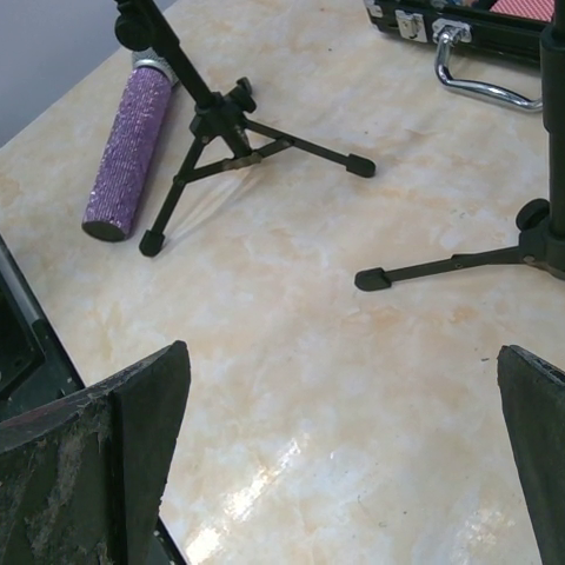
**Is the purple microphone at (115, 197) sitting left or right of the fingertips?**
left

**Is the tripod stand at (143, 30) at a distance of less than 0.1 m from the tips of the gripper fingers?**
no

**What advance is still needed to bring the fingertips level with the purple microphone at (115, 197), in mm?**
roughly 251 mm

